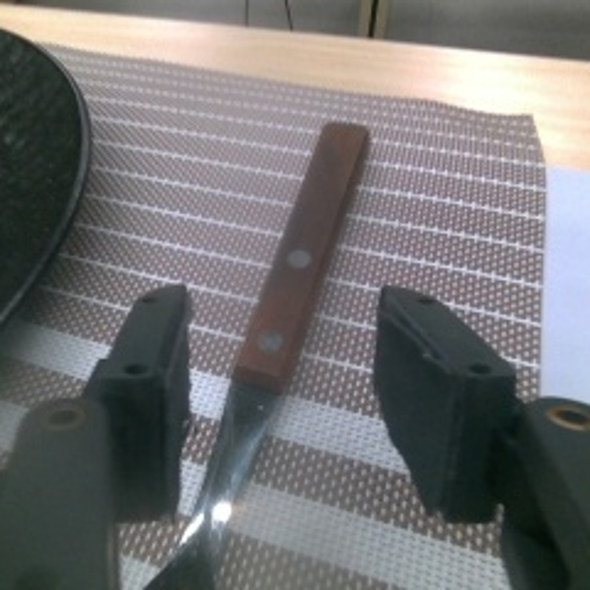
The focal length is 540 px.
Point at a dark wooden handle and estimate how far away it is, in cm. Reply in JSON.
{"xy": [266, 362], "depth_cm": 12.5}
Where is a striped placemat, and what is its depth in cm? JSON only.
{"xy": [205, 136], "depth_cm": 18.5}
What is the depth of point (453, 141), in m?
0.18
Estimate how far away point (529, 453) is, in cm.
6.5
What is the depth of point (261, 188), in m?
0.17
